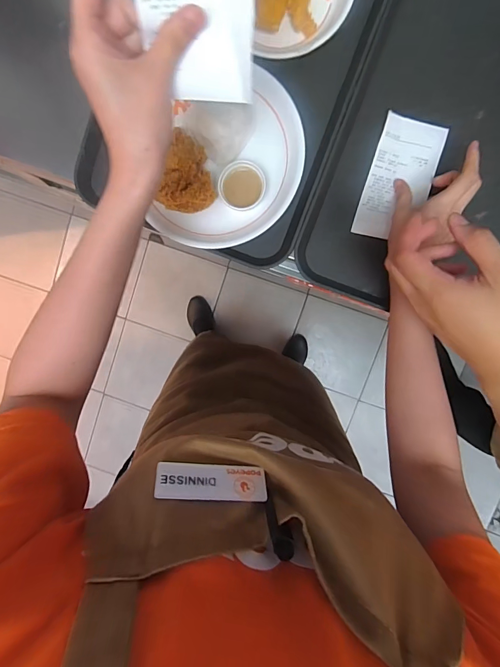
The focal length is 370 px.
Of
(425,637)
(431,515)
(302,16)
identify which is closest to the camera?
(425,637)

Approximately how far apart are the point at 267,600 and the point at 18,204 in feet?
5.39

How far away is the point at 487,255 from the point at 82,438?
1.45 m

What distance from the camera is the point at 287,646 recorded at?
0.618ft

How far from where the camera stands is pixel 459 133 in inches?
18.07

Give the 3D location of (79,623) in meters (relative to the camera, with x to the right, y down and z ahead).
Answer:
(-0.080, 0.136, 0.176)

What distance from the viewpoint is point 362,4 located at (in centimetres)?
47.0

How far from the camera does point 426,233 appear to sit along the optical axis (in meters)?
0.35

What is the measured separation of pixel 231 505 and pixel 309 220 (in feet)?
1.17

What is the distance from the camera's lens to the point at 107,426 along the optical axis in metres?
1.39

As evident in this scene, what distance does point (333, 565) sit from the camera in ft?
0.71

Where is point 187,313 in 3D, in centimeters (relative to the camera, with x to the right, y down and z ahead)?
(-22.3, -7.2, 134.1)

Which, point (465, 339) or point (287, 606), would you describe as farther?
point (465, 339)

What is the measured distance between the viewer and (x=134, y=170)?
0.27 metres

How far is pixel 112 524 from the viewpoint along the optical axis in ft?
0.76

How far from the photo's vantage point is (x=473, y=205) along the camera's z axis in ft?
1.58

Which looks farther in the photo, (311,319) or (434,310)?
(311,319)

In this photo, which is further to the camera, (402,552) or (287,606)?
(402,552)

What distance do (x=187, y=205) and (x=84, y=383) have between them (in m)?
0.25

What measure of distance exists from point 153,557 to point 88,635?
4.4 cm

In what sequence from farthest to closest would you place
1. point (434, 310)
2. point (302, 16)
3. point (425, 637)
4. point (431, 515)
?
point (302, 16) → point (431, 515) → point (434, 310) → point (425, 637)

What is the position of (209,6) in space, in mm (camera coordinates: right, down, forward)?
(-26, -211, 242)

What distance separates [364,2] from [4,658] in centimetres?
67.8
